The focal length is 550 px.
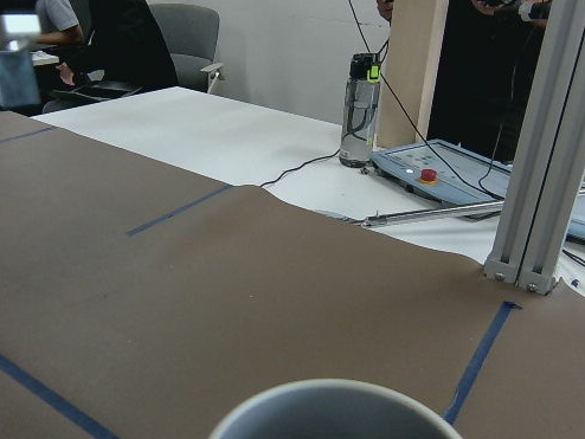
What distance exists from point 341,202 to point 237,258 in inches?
16.91

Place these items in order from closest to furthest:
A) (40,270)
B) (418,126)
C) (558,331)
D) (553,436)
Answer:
(553,436) → (558,331) → (40,270) → (418,126)

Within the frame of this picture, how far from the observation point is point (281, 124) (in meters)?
1.431

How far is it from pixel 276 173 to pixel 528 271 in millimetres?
643

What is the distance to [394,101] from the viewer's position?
1.240 m

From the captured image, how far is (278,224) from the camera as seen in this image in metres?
0.688

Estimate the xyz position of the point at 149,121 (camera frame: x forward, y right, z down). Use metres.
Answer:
(1.384, -0.363, -0.250)

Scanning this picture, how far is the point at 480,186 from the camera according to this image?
3.329 feet

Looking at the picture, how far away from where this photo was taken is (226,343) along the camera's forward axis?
48.0 centimetres

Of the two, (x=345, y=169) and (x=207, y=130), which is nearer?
(x=345, y=169)

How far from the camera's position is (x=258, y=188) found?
789mm

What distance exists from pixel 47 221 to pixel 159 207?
13.4 cm

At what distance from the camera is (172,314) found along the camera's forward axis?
0.512 meters

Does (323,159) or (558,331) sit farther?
(323,159)

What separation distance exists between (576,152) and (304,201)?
0.558 meters

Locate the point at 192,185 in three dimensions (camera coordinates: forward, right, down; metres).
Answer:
(0.784, -0.144, -0.049)

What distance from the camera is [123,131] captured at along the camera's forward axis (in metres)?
1.295

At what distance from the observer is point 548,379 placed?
18.11 inches

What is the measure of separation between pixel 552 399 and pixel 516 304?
0.410ft

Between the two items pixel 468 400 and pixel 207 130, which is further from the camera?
pixel 207 130

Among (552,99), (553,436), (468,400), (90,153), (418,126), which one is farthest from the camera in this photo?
(418,126)

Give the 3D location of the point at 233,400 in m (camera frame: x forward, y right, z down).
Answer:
(0.421, -0.045, 0.138)

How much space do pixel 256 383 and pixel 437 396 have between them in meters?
0.143
